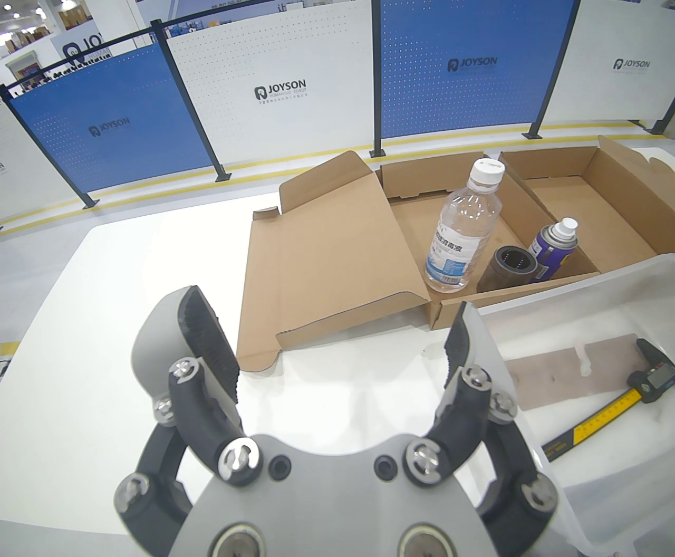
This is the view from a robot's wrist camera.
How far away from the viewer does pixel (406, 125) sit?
~84.7 inches
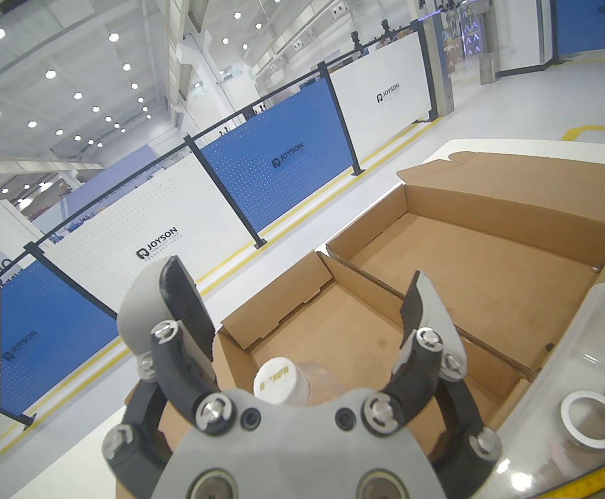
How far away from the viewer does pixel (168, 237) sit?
~79.8 inches
